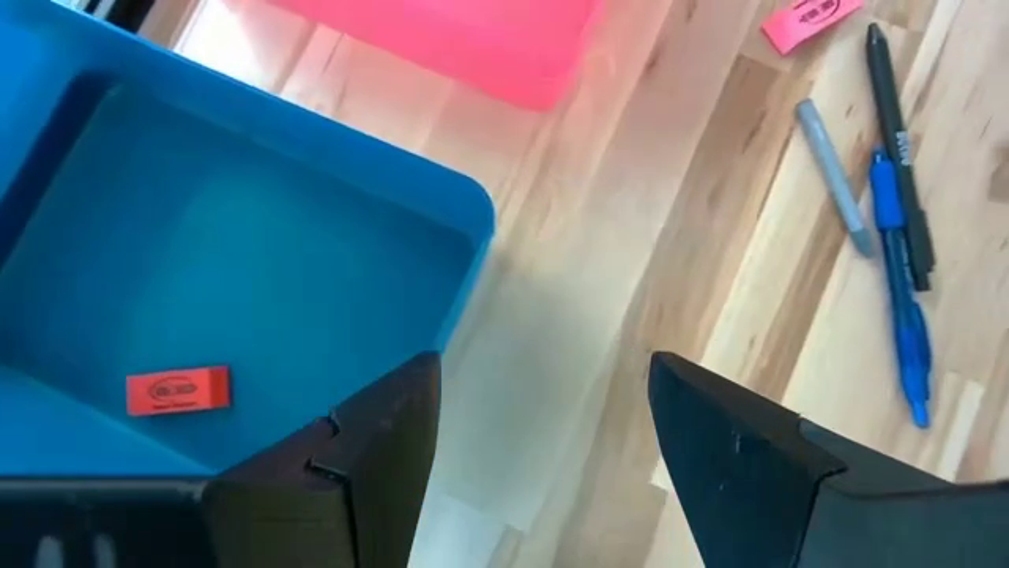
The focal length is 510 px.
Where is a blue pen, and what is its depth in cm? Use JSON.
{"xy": [908, 317], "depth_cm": 25.0}
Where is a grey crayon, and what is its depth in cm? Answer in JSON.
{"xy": [822, 147], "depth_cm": 26.5}
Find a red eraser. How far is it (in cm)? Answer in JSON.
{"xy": [191, 388], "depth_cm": 25.5}
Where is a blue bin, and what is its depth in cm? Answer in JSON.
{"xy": [229, 235], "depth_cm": 27.4}
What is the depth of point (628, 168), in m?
0.27
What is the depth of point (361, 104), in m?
0.28
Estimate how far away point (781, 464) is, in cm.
6.5
